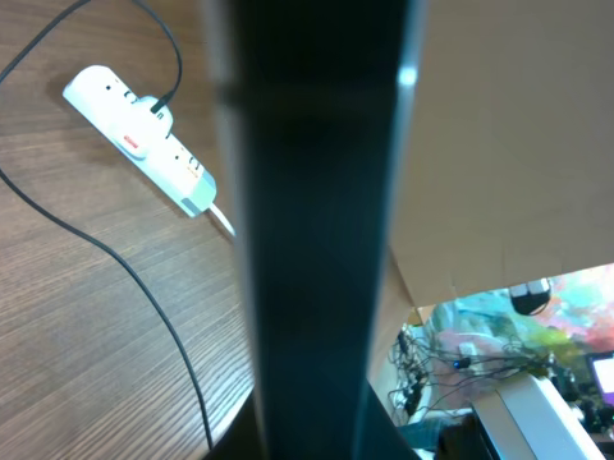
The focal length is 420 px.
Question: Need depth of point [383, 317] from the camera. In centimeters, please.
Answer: Approximately 85.9 cm.

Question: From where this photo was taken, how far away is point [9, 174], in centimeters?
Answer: Approximately 39.7 cm.

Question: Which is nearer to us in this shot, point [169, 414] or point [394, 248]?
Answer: Point [169, 414].

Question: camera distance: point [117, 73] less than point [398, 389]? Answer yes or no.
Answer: Yes.

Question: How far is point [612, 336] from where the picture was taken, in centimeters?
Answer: Approximately 209.8 cm.

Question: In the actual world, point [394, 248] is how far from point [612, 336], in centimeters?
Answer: Approximately 186.1 cm.

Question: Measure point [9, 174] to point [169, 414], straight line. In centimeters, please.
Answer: Approximately 29.1 cm.

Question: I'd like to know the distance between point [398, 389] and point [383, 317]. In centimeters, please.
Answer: Approximately 173.7 cm.

